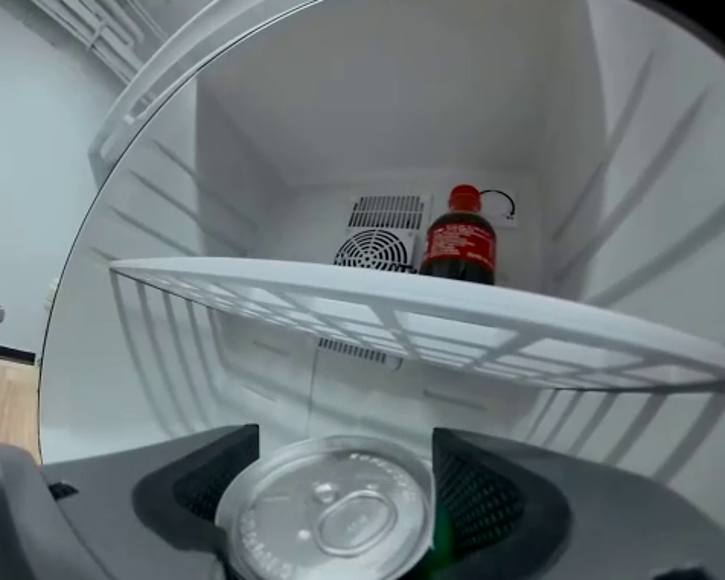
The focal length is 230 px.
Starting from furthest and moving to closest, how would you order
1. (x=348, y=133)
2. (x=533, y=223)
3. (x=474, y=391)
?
(x=348, y=133) > (x=533, y=223) > (x=474, y=391)

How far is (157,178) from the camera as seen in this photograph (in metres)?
0.172

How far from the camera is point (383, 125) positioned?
22.6cm

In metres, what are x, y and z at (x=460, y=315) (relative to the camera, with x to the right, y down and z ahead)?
(0.022, 0.005, 0.049)

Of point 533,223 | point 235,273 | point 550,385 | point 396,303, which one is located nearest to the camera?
point 396,303

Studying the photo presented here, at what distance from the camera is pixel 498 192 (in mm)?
234

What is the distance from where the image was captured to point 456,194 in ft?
0.689

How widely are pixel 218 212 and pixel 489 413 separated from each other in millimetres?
354

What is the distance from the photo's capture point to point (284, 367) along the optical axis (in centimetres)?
24.3

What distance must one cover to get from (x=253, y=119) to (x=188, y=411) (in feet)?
1.212

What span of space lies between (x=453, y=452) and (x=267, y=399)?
0.767 feet

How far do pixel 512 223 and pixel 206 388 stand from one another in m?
0.409

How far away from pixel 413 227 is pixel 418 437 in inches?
8.34

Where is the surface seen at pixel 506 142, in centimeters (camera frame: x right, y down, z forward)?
(14.8, -15.5, 20.1)

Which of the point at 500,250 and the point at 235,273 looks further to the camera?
the point at 500,250

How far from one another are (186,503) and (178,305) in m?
0.238

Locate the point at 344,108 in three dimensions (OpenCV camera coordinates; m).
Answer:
(-0.016, -0.193, 0.215)

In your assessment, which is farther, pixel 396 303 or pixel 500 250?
pixel 500 250

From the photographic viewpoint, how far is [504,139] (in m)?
0.199

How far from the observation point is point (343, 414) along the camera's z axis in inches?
8.14

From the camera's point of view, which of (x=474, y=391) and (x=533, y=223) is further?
(x=533, y=223)

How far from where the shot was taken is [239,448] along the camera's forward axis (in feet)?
0.205

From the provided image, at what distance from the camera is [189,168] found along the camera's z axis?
200 mm
